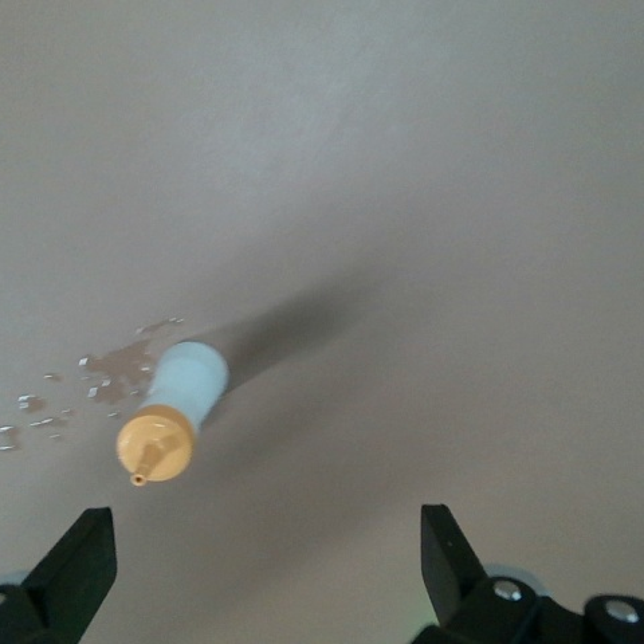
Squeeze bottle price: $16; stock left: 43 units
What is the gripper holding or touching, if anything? Nothing
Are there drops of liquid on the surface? Yes, there are
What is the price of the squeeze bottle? $16
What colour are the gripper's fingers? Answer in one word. Black
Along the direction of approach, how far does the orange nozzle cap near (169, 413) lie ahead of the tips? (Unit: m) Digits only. 0.215
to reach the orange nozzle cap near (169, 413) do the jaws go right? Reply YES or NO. NO
